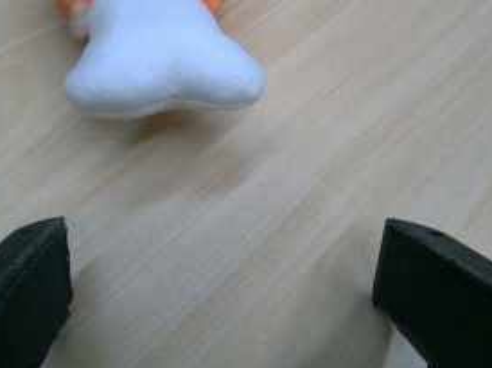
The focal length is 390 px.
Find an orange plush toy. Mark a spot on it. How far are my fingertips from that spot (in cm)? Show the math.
Where the fingertips would meet: at (221, 241), depth ≈ 11.4 cm
Orange plush toy: at (160, 63), depth ≈ 9.9 cm
Ahead = object depth − fingertip depth = 9.9 − 11.4 = -1.5 cm
Right of the fingertips ≈ -1.7 cm
Down from the fingertips ≈ -4.6 cm
Distance = √(ahead² + right² + down²) = √((-1.5)² + (-1.7)² + (-4.6)²) = 5.1 cm
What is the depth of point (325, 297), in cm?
10.5
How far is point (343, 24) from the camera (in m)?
0.157
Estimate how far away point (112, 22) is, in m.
0.103
